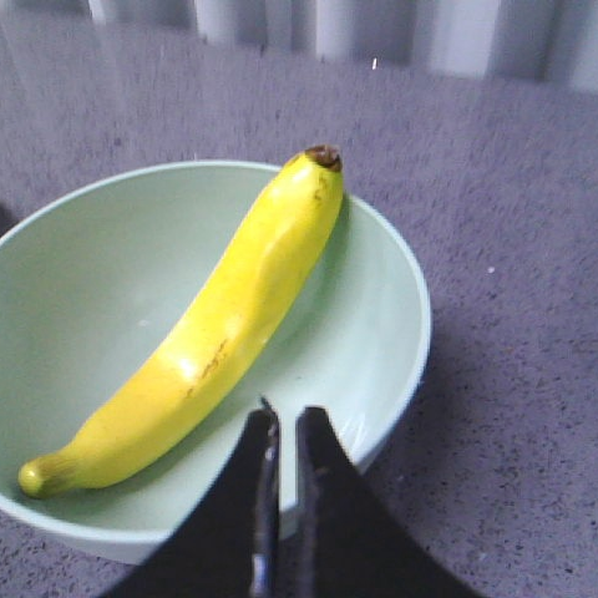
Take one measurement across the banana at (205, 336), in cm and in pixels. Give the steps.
Actual span ≈ 17.7 cm
Edges: (74, 487), (342, 180)
Span in the image = √((342 − 74)² + (487 − 180)²) = 408 px
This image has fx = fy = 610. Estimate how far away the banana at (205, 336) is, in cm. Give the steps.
Depth = focal length × actual span / span in the image = 610 × 17.7 / 408 = 26.5 cm
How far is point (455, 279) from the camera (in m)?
0.386
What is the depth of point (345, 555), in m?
0.070
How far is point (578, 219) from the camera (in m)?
0.421
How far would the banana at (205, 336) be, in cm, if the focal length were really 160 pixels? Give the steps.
Depth = focal length × actual span / span in the image = 160 × 17.7 / 408 = 6.9 cm
